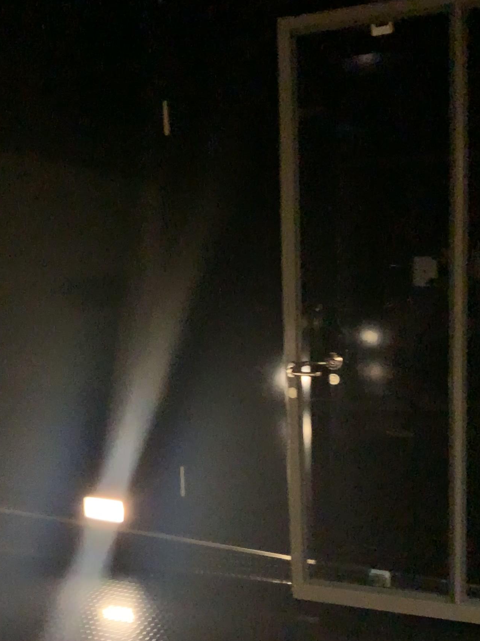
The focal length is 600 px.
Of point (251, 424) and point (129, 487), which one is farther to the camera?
point (129, 487)

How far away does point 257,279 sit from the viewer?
2.89 m

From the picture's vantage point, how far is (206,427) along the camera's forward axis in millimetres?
3103

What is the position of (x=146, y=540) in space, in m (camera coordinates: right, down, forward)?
(-0.51, 1.20, 3.30)

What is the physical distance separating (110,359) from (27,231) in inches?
34.4

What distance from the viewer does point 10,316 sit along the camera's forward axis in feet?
11.5

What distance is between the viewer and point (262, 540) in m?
3.01

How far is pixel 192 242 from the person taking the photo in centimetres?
301

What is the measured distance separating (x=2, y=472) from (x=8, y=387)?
1.76 feet

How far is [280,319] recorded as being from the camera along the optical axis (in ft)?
9.34

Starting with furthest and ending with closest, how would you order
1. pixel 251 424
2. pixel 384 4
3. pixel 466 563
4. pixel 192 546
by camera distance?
pixel 192 546
pixel 251 424
pixel 466 563
pixel 384 4

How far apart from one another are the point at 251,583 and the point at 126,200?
6.58 feet

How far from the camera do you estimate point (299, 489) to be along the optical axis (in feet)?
9.53

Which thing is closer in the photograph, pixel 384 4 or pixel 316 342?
pixel 384 4

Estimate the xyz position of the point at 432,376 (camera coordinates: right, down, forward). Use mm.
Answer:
(798, 230, 2512)

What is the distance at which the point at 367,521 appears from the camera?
2784 mm

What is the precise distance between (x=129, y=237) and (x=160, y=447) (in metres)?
1.12

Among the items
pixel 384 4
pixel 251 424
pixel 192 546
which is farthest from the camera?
pixel 192 546

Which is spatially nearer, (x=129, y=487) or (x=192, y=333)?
(x=192, y=333)

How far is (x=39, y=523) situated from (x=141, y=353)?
1.30m

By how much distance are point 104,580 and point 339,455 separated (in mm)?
1429

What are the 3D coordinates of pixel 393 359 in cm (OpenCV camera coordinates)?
(67, 17, 266)

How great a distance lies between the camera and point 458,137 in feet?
7.69
